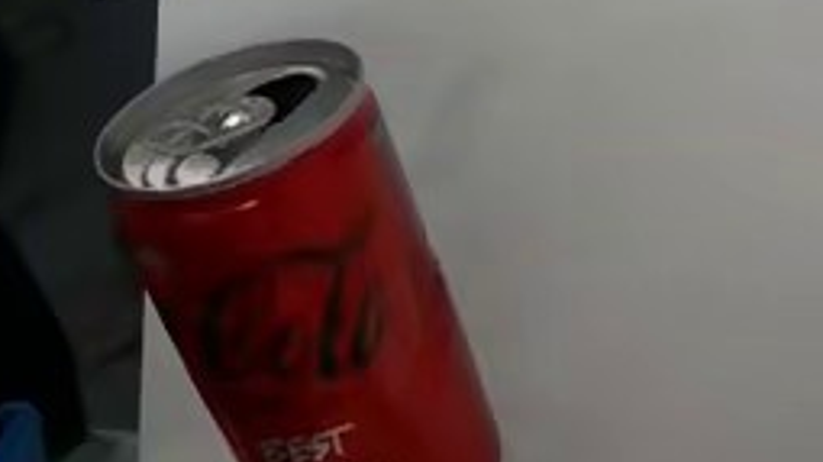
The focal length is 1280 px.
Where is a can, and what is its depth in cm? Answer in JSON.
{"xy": [304, 308], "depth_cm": 22.6}
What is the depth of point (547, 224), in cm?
35.7
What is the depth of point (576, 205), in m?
0.362
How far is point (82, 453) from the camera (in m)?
1.652
